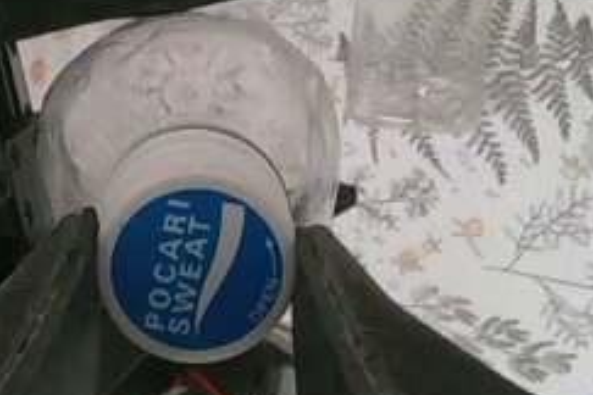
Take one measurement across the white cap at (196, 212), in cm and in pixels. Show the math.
Physical size ≈ 3.4 cm
Opposite edges: (196, 130), (196, 362)
Size in the image = 362 − 130 = 232 px
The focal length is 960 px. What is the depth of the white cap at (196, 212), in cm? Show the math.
Distance from the camera = focal length × physical size ÷ size in the image = 960 × 3.4 ÷ 232 = 14.1 cm
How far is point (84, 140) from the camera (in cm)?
17.6
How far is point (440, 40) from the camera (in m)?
0.447
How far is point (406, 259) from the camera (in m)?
0.482
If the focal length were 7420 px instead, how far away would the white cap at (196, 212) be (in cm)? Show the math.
Distance from the camera = focal length × physical size ÷ size in the image = 7420 × 3.4 ÷ 232 = 108.7 cm
